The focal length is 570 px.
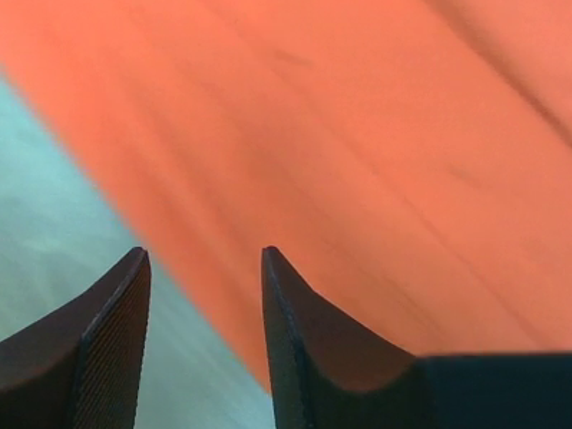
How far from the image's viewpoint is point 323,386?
0.07m

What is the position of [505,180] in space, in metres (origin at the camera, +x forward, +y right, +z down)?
(0.230, 0.085, -0.014)

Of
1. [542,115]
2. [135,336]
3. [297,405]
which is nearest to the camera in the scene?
[297,405]

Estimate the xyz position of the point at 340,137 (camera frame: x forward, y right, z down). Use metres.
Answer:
(0.231, 0.022, -0.031)

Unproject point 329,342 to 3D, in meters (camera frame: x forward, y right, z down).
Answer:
(0.088, 0.006, 0.019)

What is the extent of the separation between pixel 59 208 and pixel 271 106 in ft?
0.34

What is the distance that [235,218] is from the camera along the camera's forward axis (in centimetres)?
23.3

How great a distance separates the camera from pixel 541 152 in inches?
8.99

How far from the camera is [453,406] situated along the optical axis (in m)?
0.03

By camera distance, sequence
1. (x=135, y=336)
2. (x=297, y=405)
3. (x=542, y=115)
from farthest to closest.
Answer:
(x=542, y=115), (x=135, y=336), (x=297, y=405)

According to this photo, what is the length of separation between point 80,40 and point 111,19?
16 mm

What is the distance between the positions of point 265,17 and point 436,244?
11.4cm

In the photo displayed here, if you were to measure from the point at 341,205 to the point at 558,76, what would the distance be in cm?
9.6

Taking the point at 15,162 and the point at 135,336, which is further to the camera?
the point at 15,162

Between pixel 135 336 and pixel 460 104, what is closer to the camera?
pixel 135 336

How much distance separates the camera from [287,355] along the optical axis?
0.09 meters

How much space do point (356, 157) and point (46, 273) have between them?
14.4 centimetres

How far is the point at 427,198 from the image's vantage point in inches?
9.11

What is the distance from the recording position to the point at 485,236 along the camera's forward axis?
231 mm

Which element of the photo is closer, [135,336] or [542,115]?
[135,336]

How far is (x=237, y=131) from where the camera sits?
231mm

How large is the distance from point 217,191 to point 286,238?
1.34 inches

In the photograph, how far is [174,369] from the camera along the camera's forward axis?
245mm
